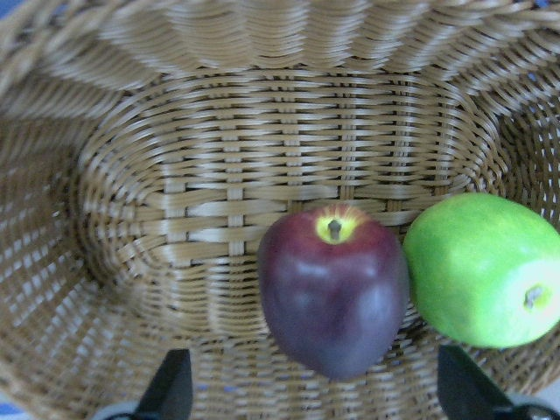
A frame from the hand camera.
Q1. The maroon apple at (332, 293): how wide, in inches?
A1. 2.9 in

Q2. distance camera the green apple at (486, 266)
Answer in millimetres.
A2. 195 mm

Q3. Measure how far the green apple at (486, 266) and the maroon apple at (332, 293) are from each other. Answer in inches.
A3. 3.1 in

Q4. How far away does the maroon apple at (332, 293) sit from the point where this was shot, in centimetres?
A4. 18.3 cm

